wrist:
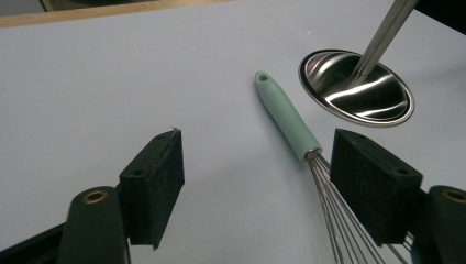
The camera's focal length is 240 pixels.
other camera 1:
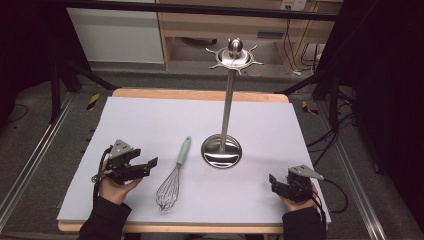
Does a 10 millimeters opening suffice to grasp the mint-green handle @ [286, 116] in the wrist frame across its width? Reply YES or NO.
NO
